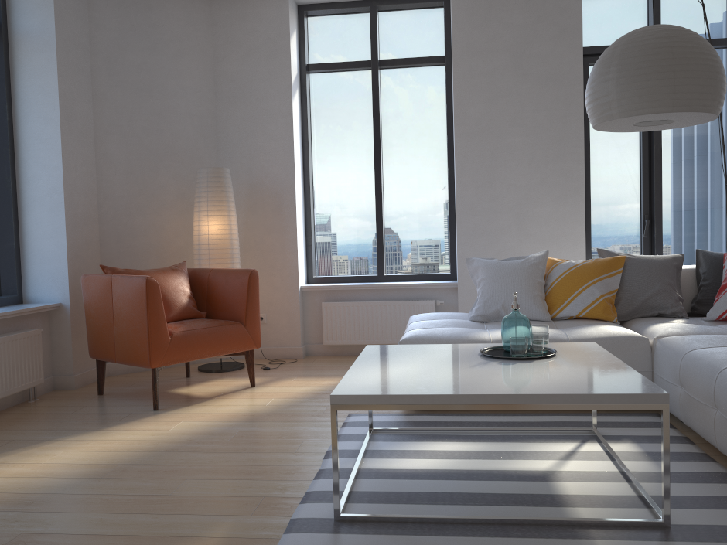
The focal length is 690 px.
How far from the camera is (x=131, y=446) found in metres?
3.31

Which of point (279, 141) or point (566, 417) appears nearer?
point (566, 417)

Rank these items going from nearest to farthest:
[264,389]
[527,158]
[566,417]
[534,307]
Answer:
[566,417], [534,307], [264,389], [527,158]

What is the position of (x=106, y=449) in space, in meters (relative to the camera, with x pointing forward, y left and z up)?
(3.28, 1.23, -0.85)

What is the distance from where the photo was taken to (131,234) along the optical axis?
5.26m

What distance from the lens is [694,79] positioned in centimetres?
288

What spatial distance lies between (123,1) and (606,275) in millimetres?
4028

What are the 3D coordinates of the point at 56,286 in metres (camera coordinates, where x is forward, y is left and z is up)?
(4.69, 2.10, -0.10)

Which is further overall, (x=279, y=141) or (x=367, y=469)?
(x=279, y=141)

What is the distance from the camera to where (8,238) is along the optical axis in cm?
466

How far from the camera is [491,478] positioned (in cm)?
269

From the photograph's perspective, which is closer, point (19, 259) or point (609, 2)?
point (19, 259)

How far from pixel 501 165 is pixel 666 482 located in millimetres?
3582

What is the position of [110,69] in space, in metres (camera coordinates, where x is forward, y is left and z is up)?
(5.15, 1.89, 1.52)

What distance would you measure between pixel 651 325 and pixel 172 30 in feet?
13.6

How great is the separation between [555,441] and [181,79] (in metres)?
4.04

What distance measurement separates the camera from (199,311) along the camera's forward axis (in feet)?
15.7

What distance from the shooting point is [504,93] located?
539cm

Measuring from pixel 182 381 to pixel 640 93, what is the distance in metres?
3.51

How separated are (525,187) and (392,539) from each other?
12.4ft

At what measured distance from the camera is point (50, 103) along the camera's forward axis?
4.63 metres

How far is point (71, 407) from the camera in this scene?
4168 millimetres

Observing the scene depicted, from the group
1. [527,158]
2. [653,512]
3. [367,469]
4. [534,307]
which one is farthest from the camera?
[527,158]
